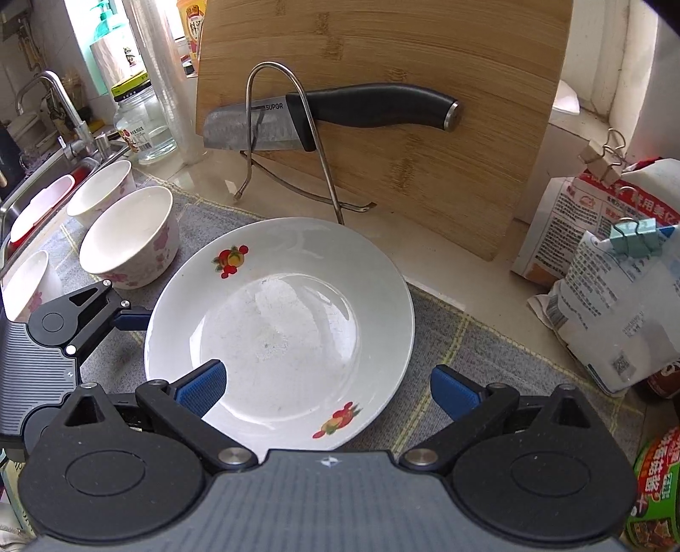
Input: Now determine: the spot at (164,346) or the spot at (455,85), which is farther from the camera?
[A] the spot at (455,85) [B] the spot at (164,346)
Output: B
Input: how far away is the spot at (345,180) from the camera in this shot
[A] 22.1 cm [B] 34.0 cm [C] 14.4 cm [D] 52.3 cm
Output: A
Input: From this vantage point, how far off is the spot at (532,364)?
[A] 9.8 cm [B] 18.1 cm [C] 33.5 cm
Output: B
Input: Report the depth value at the spot at (83,325).
[A] 29.1 cm [B] 18.1 cm [C] 46.7 cm
Output: B
Input: how far away is the spot at (160,377) from the camera in this shot
[A] 18.2 cm [B] 28.9 cm
Output: A
Input: dist the spot at (532,364) to the spot at (83,325)?
[A] 32.1 cm [B] 22.5 cm
Output: A
Input: Depth reading at the spot at (400,78)?
[A] 6.3 cm [B] 9.9 cm [C] 15.8 cm
Output: C
